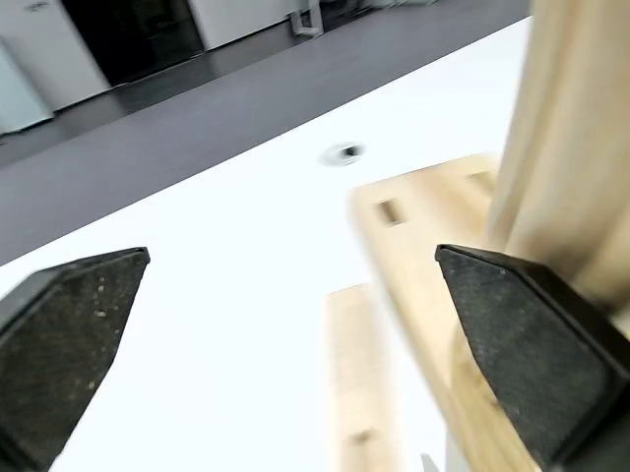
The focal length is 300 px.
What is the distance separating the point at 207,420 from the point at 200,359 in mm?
52

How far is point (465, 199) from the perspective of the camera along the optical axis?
293mm

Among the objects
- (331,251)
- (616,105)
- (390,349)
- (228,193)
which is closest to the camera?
(616,105)

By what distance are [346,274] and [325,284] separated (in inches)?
0.89

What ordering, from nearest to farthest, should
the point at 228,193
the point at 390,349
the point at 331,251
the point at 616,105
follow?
the point at 616,105 → the point at 390,349 → the point at 331,251 → the point at 228,193

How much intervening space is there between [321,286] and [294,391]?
0.096 metres

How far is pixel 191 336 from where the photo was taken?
265 mm

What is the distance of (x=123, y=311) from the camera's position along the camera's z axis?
0.084m

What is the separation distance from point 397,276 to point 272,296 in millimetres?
117

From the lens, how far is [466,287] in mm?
83

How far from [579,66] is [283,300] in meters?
0.240

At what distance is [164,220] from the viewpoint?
0.422m

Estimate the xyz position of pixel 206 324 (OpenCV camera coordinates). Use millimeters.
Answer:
(-96, 71, 272)

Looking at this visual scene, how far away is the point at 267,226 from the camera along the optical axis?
36.7 centimetres

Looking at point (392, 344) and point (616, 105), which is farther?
point (392, 344)

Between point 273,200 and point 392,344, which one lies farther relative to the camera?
point 273,200

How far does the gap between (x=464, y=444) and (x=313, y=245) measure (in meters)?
0.212

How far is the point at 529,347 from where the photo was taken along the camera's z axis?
0.061m

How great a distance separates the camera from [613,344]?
4.8cm

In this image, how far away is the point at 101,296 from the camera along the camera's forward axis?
7.5cm

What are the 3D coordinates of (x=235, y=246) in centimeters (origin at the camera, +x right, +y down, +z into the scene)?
(-8.9, 0.0, 35.1)

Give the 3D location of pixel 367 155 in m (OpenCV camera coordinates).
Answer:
(0.084, -0.135, 0.441)

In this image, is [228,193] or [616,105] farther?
[228,193]
